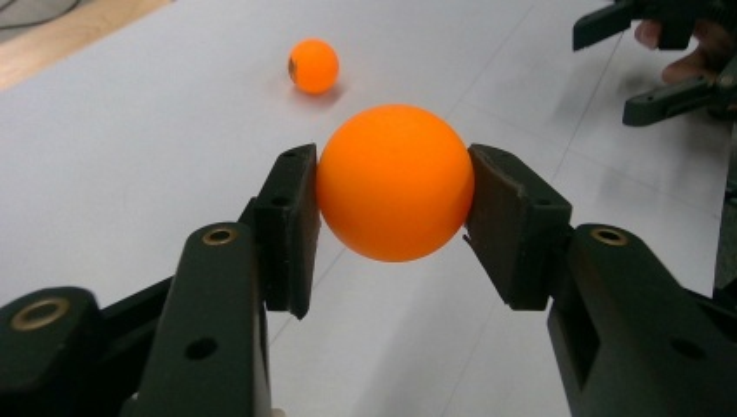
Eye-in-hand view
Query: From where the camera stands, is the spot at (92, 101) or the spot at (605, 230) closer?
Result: The spot at (605, 230).
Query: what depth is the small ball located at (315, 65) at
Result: ~28 cm.
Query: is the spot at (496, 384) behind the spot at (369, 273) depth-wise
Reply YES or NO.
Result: NO.
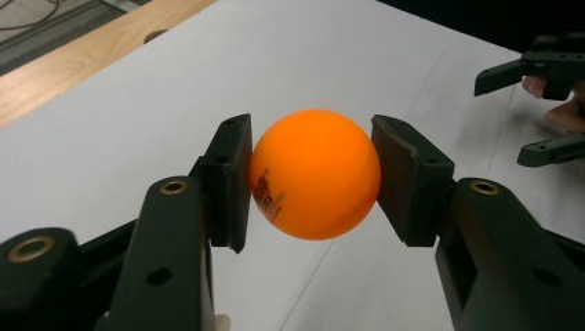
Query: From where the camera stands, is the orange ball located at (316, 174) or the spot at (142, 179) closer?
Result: The orange ball located at (316, 174).
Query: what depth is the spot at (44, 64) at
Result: ~35 cm.
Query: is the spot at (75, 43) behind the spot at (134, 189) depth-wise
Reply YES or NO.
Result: YES.
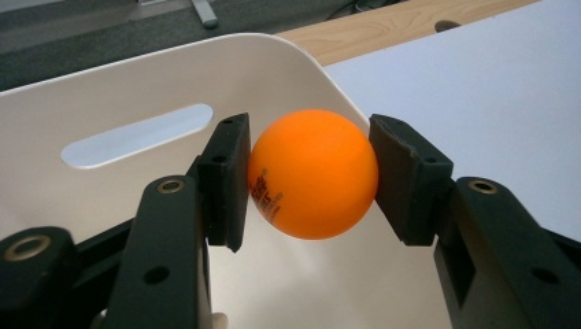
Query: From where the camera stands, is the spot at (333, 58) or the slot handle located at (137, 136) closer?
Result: The slot handle located at (137, 136).
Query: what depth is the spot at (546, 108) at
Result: ~35 cm.
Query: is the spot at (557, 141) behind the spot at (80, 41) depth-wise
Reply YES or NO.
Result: NO.
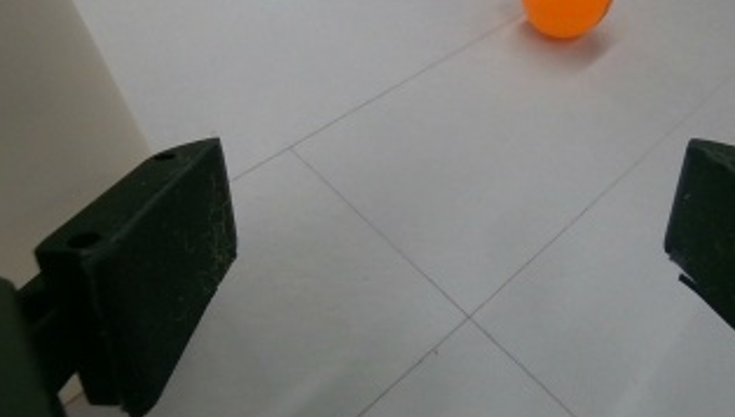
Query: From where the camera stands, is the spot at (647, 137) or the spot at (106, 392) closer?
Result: The spot at (106, 392).
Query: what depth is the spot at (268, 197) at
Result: ~18 cm.
